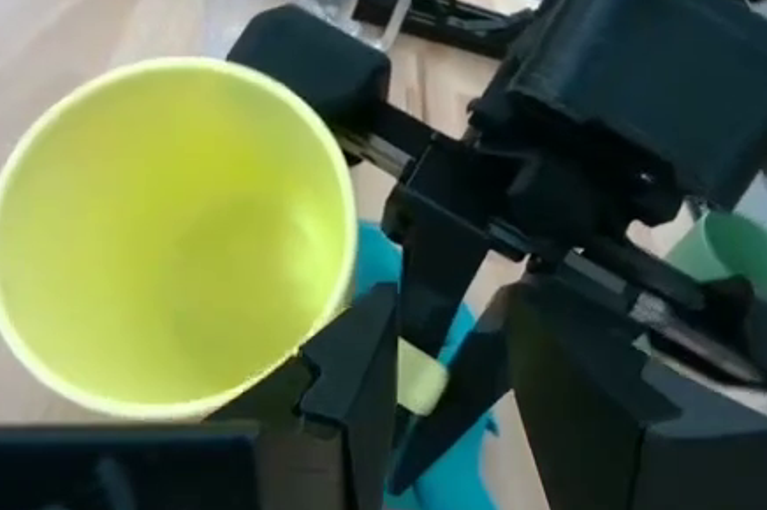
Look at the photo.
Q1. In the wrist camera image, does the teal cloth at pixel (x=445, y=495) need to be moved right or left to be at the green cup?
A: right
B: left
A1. A: right

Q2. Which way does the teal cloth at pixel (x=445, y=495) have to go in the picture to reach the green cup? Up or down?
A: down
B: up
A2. B: up

